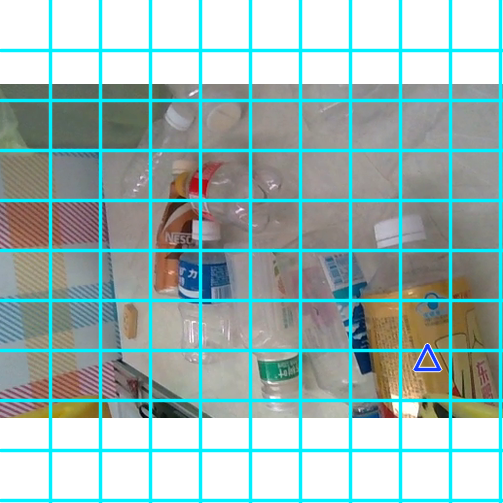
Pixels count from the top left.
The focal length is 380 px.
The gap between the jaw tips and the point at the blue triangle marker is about 15.3 cm.
